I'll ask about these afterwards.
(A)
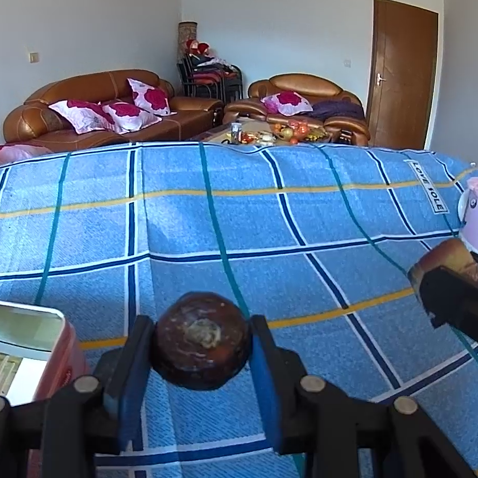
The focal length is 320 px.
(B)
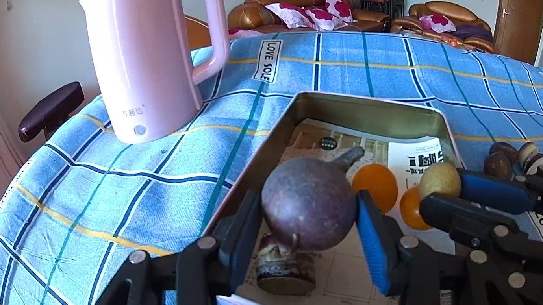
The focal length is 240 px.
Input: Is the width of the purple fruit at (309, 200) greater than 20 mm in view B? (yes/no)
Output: yes
